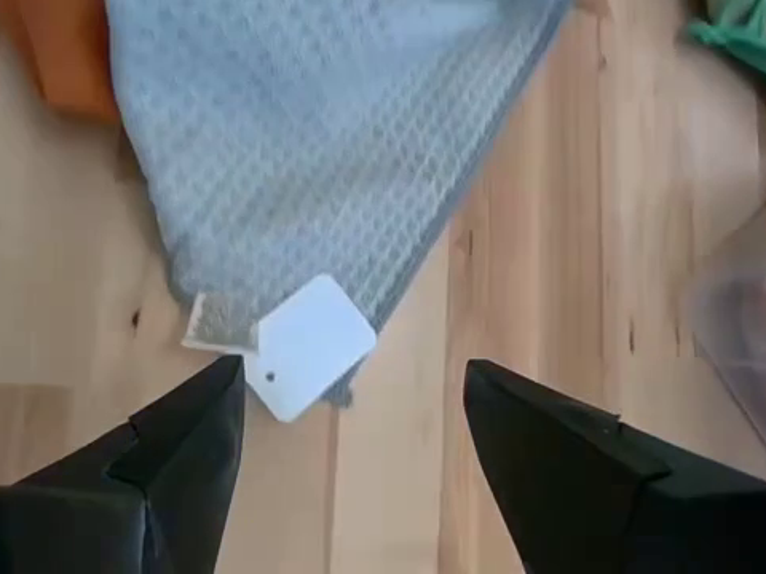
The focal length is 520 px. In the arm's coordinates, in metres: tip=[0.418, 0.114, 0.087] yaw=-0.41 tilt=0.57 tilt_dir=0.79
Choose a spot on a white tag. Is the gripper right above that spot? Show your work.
White tag: at (308, 346)
Where the gripper would land: (284, 378)
Offset right in the picture ≈ 0.009 m
Offset up in the picture ≈ 0.012 m
Picture right, in the arm's axes = (cos(yaw), sin(yaw)) = (cos(-0.41), sin(-0.41)) = (0.917, -0.399)
Picture up, in the arm's axes = (-sin(yaw), cos(yaw)) = (0.399, 0.917)
Move = offset right × picture right + offset up × picture up = 0.009 × (0.917, -0.399) + 0.012 × (0.399, 0.917) = (0.013, 0.007) m
Target = tip + move = (0.418, 0.114) + (0.013, 0.007) = (0.431, 0.121) m
Length of the move = √(0.013² + 0.007²) = 0.015 m
Lined up (within 0.02 m)? 0.015 < 0.02, so yes
